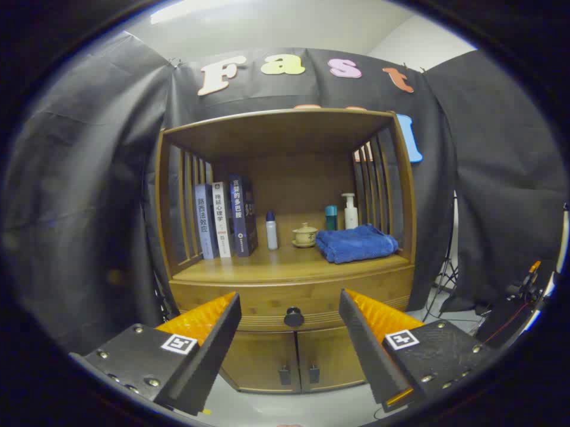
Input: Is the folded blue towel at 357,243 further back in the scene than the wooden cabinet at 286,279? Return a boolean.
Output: true
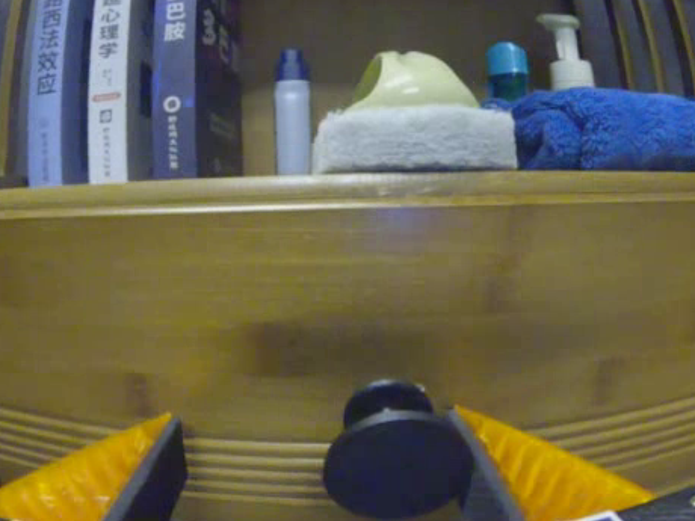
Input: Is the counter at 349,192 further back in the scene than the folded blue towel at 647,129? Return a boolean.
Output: false
